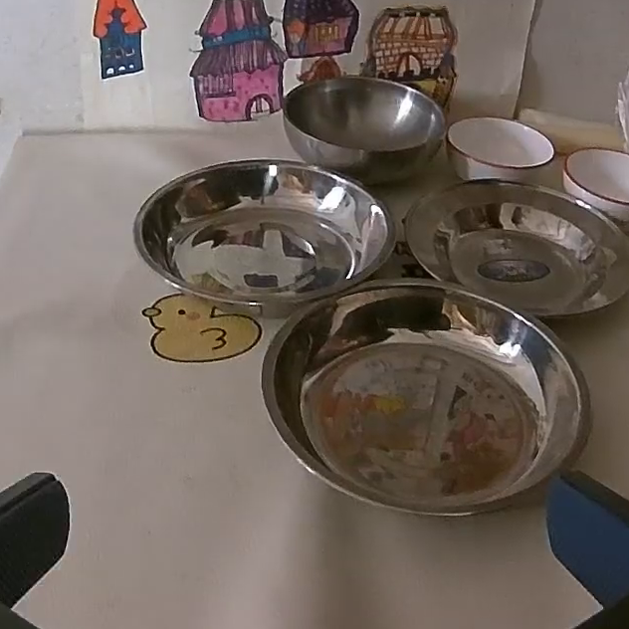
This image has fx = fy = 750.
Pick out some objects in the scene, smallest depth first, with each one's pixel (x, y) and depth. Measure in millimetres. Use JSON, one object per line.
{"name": "deep stainless steel bowl", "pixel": [419, 397], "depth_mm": 396}
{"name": "colorful drawing on paper", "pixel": [187, 328], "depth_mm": 444}
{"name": "deep stainless steel bowl", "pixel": [260, 237], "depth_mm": 519}
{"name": "white bowl", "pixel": [480, 148], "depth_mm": 586}
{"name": "deep stainless steel bowl", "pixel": [370, 130], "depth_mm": 591}
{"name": "colorful drawing on paper", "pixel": [415, 47], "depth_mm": 605}

